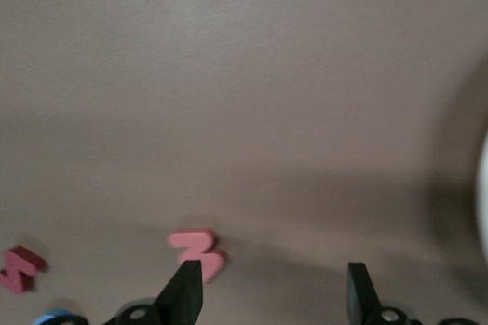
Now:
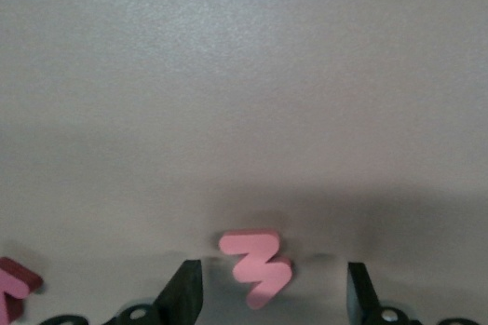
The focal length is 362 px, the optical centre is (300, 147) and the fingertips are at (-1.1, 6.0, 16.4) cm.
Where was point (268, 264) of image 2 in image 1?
[203, 254]
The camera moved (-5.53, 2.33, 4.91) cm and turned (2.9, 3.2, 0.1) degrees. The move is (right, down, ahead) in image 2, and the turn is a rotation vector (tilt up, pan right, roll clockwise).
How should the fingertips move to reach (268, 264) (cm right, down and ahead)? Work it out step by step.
Same point in image 1: (203, 254)
Lens distortion: small
With the camera's turn undone = (203, 254) rotated by (-2.9, -3.2, -0.1) degrees = (179, 276)
Parallax in x = 179 − 268 = -89 px
Pixels from centre = 179 − 300 = -121 px
Depth = (focal length × move right − pixels from centre × move ahead) ÷ parallax = (362 × (-5.53) − (-121) × 4.91) ÷ (-89) = (-2001.86 − (-594.11)) ÷ (-89) = -1407.75 ÷ (-89) = 15.8 cm
Right of the camera = (x − centre x) × depth ÷ focal length = (268 − 300) × 15.8 ÷ 362 = -1.4 cm
Down from the camera = (y − centre y) × depth ÷ focal length = (264 − 147) × 15.8 ÷ 362 = 5.1 cm
Offset = (right, down, depth) − fingertips = (-1.4, 5.1, 15.8) − (-1.1, 6.0, 16.4) = (-0.3, -0.9, -0.6) cm
Would the fingertips close on that exact spot? yes
